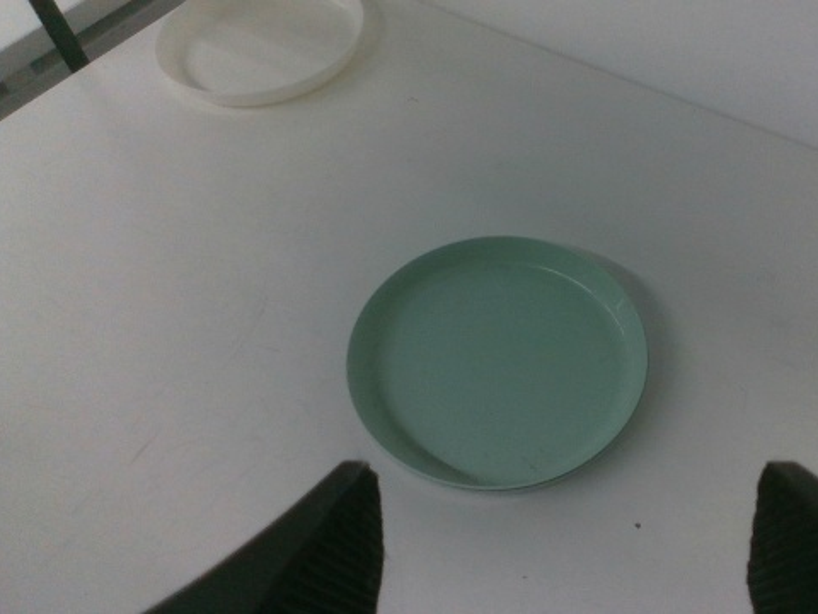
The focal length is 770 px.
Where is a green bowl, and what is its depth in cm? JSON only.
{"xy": [496, 357], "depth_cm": 49.0}
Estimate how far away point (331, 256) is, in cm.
56.1
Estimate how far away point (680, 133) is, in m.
0.619
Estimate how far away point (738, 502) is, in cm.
42.8
